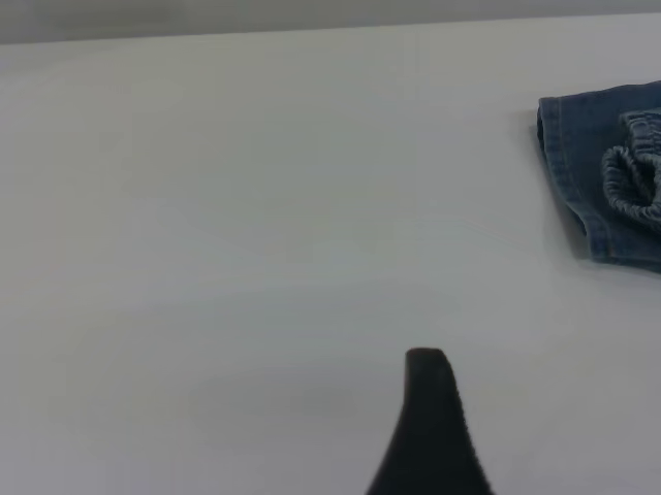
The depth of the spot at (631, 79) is 66.0cm.
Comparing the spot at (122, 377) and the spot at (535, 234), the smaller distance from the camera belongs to the spot at (122, 377).
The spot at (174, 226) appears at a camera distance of 54.8cm.
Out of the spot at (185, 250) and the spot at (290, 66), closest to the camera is the spot at (185, 250).
